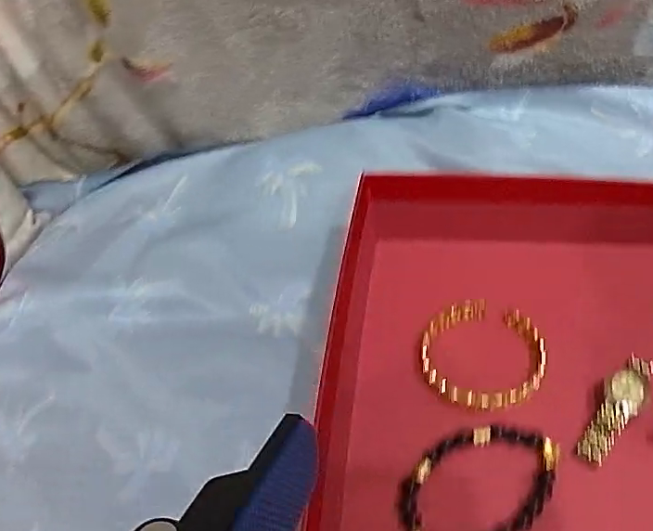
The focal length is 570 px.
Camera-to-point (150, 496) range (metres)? 0.248 metres
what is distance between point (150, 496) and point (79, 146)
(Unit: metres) 0.298 metres
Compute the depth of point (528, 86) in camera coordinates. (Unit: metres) 0.330 metres
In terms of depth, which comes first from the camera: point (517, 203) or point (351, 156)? point (517, 203)
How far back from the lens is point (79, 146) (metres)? 0.434 metres
